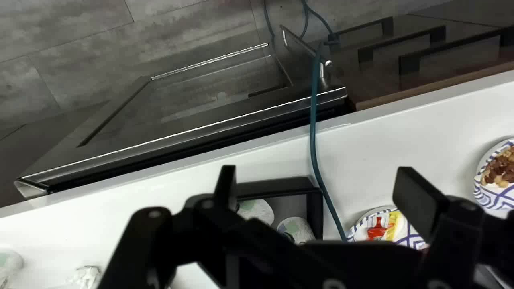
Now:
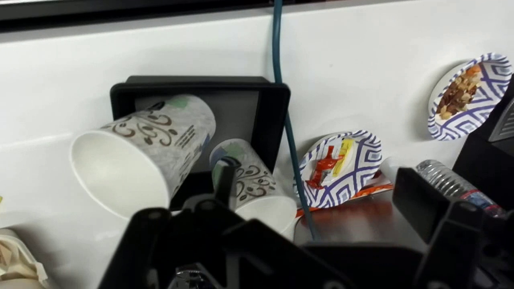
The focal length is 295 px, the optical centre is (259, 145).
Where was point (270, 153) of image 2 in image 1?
[317, 228]
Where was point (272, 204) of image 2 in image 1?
hidden
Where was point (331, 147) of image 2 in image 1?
[379, 217]
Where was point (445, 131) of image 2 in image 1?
[501, 200]
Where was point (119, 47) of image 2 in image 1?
[214, 169]
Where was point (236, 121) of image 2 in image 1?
[293, 205]
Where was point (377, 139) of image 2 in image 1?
hidden
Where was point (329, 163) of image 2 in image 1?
[380, 231]
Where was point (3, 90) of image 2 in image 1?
[157, 198]
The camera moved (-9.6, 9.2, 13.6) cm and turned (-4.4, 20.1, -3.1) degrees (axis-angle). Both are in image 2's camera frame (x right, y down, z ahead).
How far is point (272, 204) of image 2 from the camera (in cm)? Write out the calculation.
In image 1: hidden, so can't triangulate
Depth ≈ 30.0 cm
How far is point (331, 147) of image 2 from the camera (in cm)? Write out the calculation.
In image 1: (379, 217)
Lens distortion: small
Corrected for the turn = (379, 217) rotated by (4.4, -20.1, 3.1) degrees = (266, 192)
Disparity in x = 266 − 331 = -65 px
Pixels from centre = 266 − 259 = 7 px
Depth = (focal length × move right − pixels from centre × move ahead) ÷ disparity = (295 × (-9.6) − 7 × 13.6) ÷ (-65) = (-2832 − 95.2) ÷ (-65) = -2927.2 ÷ (-65) = 45.0 cm
